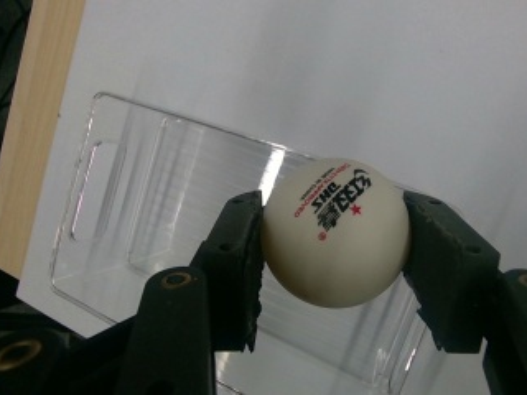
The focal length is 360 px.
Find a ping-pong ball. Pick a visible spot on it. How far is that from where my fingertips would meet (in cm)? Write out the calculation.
Where the fingertips would meet: at (331, 221), depth ≈ 11.4 cm
Ping-pong ball: at (336, 227), depth ≈ 7.5 cm
Ahead = object depth − fingertip depth = 7.5 − 11.4 = -3.9 cm
Right of the fingertips ≈ -0.2 cm
Down from the fingertips ≈ -0.1 cm
Straight-line distance = √(ahead² + right² + down²) = √((-3.9)² + (-0.2)² + (-0.1)²) = 3.9 cm
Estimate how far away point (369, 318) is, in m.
0.28
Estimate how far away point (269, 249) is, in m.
0.08
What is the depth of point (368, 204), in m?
0.08
